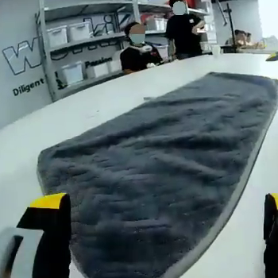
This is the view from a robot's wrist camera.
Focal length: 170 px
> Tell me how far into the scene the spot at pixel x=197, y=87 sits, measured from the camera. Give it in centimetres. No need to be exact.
It's 49 cm away.
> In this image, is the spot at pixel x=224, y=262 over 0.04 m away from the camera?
Yes
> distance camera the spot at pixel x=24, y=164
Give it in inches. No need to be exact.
It's 13 in away.
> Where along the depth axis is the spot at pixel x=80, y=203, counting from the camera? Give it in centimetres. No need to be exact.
Close to 18 cm.
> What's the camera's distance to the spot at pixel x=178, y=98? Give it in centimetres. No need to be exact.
Depth: 41 cm.
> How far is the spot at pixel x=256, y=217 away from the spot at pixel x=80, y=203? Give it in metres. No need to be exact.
Straight line: 0.19 m.
